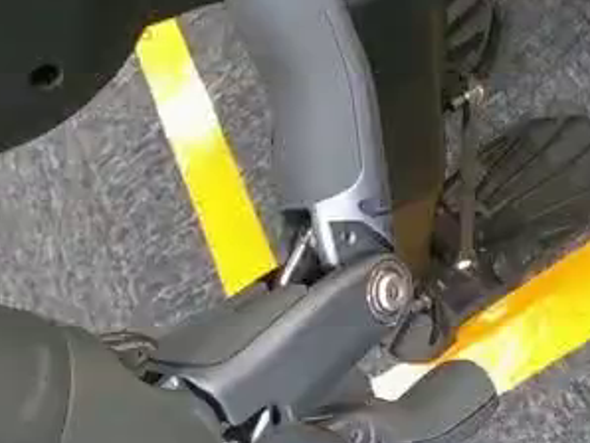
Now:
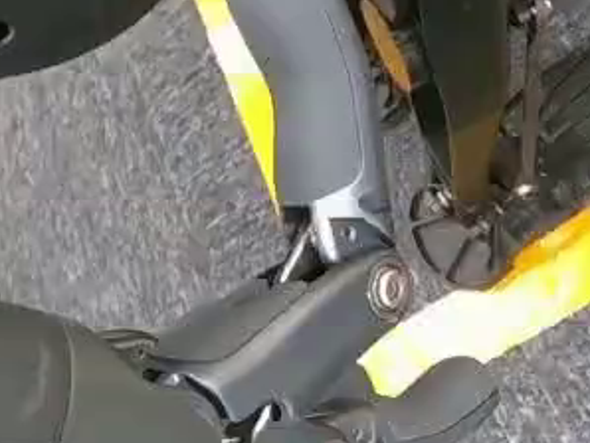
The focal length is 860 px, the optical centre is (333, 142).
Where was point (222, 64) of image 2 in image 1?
[171, 135]
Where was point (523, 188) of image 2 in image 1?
[463, 263]
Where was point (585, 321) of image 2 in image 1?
[525, 394]
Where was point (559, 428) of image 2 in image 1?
out of view
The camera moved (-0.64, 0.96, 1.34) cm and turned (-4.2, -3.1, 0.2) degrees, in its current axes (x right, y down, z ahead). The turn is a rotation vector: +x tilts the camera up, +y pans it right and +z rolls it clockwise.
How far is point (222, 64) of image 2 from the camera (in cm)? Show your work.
In image 1: (171, 135)
Lens distortion: small
Corrected for the turn = (171, 135) rotated by (4.2, 3.1, -0.2) degrees = (218, 73)
Disparity in y = 73 - 64 = 9 px, too small to triangulate
Depth ≈ 93.0 cm
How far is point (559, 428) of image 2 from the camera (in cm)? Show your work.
In image 1: out of view, so can't triangulate
Depth ≈ 63.2 cm
